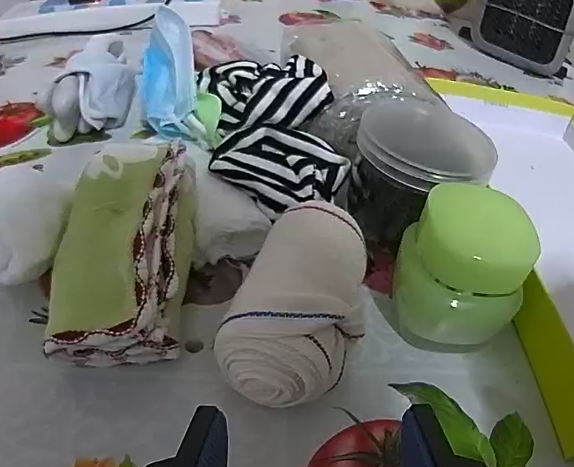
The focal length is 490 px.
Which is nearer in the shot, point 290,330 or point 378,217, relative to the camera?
point 290,330

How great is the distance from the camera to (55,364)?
17.1cm

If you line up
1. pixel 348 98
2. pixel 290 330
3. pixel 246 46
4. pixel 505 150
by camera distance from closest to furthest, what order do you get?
pixel 290 330
pixel 348 98
pixel 505 150
pixel 246 46

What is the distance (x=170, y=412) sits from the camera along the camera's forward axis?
0.162m

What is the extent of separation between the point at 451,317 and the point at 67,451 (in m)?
0.146

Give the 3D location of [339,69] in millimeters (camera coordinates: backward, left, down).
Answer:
(-256, -28, -89)

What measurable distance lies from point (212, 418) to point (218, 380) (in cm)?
7.1

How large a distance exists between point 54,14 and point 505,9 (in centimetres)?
45.5

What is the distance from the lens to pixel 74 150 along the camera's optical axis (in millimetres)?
274

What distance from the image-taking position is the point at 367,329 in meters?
0.197

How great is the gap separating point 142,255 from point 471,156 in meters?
0.141

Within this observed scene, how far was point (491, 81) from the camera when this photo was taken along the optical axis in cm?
42.4

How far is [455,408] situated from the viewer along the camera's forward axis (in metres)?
0.172

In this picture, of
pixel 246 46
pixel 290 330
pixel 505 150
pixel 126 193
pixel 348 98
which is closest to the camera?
pixel 290 330

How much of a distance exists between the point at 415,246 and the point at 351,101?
0.091m

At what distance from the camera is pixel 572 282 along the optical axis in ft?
0.760

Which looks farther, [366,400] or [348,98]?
[348,98]

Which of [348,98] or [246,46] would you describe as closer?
[348,98]

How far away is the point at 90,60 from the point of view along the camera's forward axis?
0.873ft

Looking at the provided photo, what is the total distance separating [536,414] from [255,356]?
118 mm

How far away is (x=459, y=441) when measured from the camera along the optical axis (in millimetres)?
161

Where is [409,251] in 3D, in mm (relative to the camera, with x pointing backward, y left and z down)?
(-185, -47, 6)

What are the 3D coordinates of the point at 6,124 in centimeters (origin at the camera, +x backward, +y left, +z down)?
(-29.6, 19.2, -8.0)
